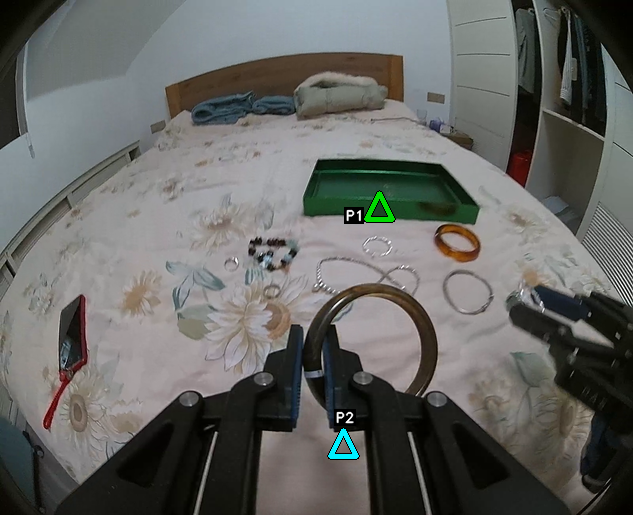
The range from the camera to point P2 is 6.1in.
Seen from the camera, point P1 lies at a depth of 14.1in.
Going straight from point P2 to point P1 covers 12.5in.
